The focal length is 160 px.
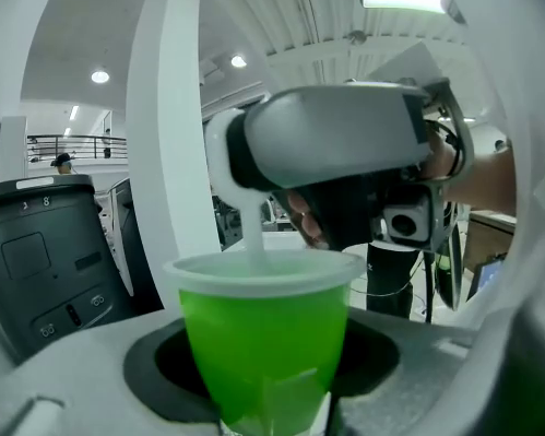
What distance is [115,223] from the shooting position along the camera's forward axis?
81.7cm

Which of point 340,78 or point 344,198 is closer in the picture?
point 344,198

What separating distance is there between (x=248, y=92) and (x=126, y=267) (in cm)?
558.2

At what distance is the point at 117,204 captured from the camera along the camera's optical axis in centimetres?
75.7

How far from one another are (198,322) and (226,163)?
0.063m

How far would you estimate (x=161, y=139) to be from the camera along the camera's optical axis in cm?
41.7

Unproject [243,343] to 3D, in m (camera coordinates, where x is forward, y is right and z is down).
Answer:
(0.052, -0.011, 0.047)

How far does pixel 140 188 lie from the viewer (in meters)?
0.487

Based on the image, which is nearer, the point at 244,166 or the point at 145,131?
the point at 244,166

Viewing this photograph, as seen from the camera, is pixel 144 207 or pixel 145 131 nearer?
pixel 145 131

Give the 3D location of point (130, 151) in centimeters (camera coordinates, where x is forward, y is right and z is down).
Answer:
(47.8, -52.9, -25.7)

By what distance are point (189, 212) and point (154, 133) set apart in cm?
28.0

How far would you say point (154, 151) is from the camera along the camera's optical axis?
1.400 ft

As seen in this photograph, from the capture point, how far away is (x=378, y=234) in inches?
5.04

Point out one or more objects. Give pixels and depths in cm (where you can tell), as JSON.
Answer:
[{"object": "cup", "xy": [264, 346], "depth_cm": 5.2}, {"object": "brush handle", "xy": [252, 226]}]

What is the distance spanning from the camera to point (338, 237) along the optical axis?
0.105 m

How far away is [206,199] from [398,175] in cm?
61.1

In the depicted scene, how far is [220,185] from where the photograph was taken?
0.045 meters
